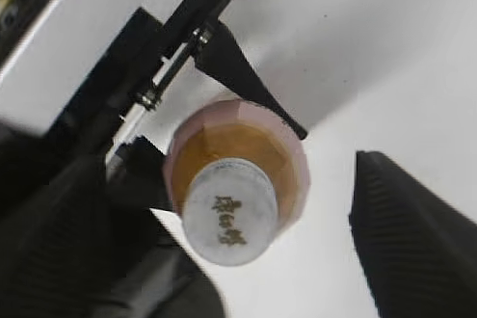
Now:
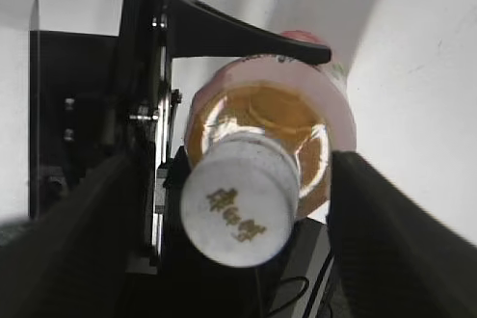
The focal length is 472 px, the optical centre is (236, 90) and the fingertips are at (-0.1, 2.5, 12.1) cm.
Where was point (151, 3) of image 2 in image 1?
[201, 15]
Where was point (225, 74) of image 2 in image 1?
[239, 109]
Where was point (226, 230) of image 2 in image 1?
[216, 229]
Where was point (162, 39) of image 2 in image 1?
[192, 48]
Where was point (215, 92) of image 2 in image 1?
[228, 119]
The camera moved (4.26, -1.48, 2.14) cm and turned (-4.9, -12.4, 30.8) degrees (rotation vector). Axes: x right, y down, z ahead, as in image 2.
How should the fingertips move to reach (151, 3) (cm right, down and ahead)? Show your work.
Same point in image 1: (201, 15)
Lens distortion: small
Without the rotation = (201, 15) rotated by (4.9, 12.4, -30.8) degrees = (254, -23)
Shift in x = 254 - 151 = 103 px
Pixels from centre = 254 - 236 = 18 px
Depth = (focal length · move right - pixels from centre · move ahead) / shift = (472 · 4.26 - 18 · 2.14) / 103 = (2010.72 - 38.52) / 103 = 1972.2 / 103 = 19.1 cm
Right of the camera = (x - centre x) · depth / focal length = (151 - 236) · 19.1 / 472 = -3.4 cm
Down from the camera = (y - centre y) · depth / focal length = (3 - 90) · 19.1 / 472 = -3.5 cm
Offset = (right, down, depth) - fingertips = (-3.4, -3.5, 19.1) - (-0.1, 2.5, 12.1) = (-3.3, -6.0, 7.0) cm
Between the fingers? no
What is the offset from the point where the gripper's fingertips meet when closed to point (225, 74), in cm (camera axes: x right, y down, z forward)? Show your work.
Same point in image 1: (239, 109)
Lens distortion: small
Without the rotation = (239, 109) rotated by (4.9, 12.4, -30.8) degrees = (337, 39)
Shift in x = 337 - 225 = 112 px
Pixels from centre = 337 - 236 = 101 px
Depth = (focal length · move right - pixels from centre · move ahead) / shift = (472 · 4.26 - 101 · 2.14) / 112 = (2010.72 - 216.14) / 112 = 1794.58 / 112 = 16.0 cm
Right of the camera = (x - centre x) · depth / focal length = (225 - 236) · 16.0 / 472 = -0.4 cm
Down from the camera = (y - centre y) · depth / focal length = (74 - 90) · 16.0 / 472 = -0.5 cm
Offset = (right, down, depth) - fingertips = (-0.4, -0.5, 16.0) - (-0.1, 2.5, 12.1) = (-0.3, -3.0, 3.9) cm
Between the fingers? no
